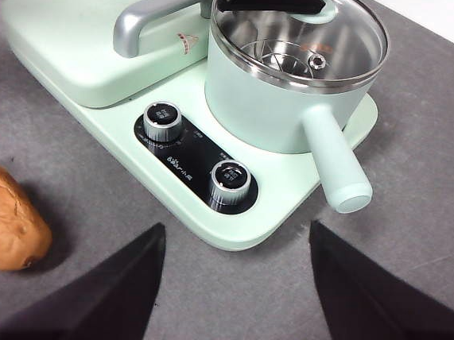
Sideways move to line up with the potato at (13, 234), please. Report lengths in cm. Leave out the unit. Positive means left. 16.6
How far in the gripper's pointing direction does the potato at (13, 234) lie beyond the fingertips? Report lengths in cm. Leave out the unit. 12.2
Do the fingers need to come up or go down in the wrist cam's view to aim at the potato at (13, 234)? down
